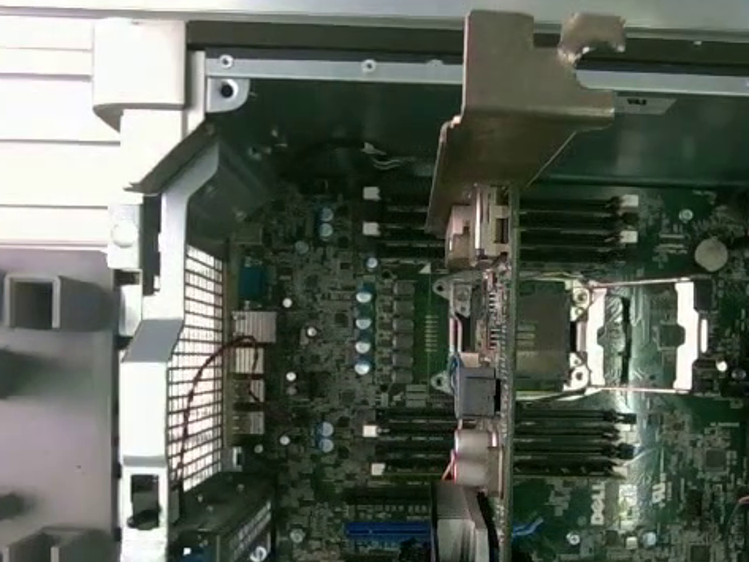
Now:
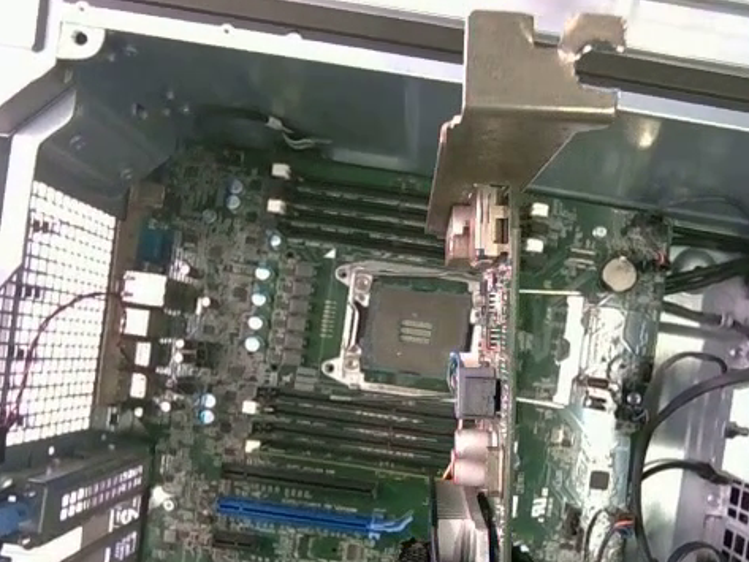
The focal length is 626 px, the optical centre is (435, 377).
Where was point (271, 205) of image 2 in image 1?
[367, 228]
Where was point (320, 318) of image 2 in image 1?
[423, 334]
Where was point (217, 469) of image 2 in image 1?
[339, 495]
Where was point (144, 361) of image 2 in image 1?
[259, 398]
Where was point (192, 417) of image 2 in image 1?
[309, 447]
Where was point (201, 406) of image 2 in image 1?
[318, 435]
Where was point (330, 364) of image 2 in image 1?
[438, 378]
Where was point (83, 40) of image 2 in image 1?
[229, 92]
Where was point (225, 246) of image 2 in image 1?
[321, 274]
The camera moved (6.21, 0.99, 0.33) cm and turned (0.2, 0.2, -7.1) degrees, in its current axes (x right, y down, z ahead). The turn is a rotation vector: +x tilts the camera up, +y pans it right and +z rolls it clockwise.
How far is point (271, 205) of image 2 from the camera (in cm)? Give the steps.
Same point in image 1: (367, 228)
Lens distortion: small
Corrected for the turn = (367, 228) rotated by (-0.2, -0.2, 7.1) degrees = (384, 223)
Disparity in x = 384 - 271 = 113 px
Pixels from centre = 384 - 435 = -51 px
Depth = (focal length × move right - pixels from centre × move ahead) / disparity = (626 × 6.21 - (-51) × 0.33) / 113 = (3887.46 - (-16.83)) / 113 = 3904.29 / 113 = 34.6 cm
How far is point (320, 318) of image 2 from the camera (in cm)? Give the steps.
Same point in image 1: (423, 334)
Lens distortion: small
Corrected for the turn = (423, 334) rotated by (-0.2, -0.2, 7.1) degrees = (426, 335)
Disparity in x = 426 - 320 = 106 px
Pixels from centre = 426 - 435 = -9 px
Depth = (focal length × move right - pixels from centre × move ahead) / disparity = (626 × 6.21 - (-9) × 0.33) / 106 = (3887.46 - (-2.97)) / 106 = 3890.43 / 106 = 36.7 cm
